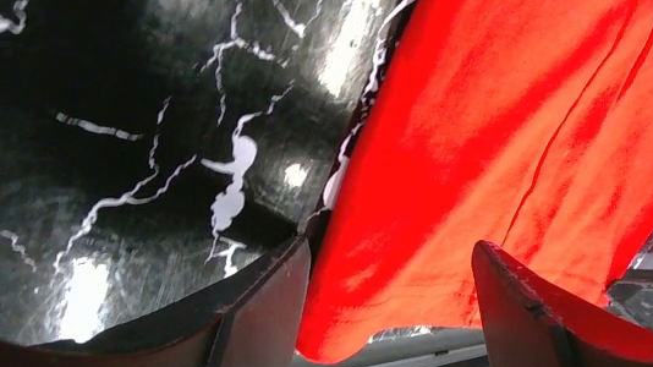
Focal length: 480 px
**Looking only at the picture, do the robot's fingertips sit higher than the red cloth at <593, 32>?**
no

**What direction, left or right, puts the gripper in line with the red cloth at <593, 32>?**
right

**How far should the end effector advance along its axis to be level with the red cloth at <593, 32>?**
approximately 2.5 in

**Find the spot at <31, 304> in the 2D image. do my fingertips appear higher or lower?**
higher

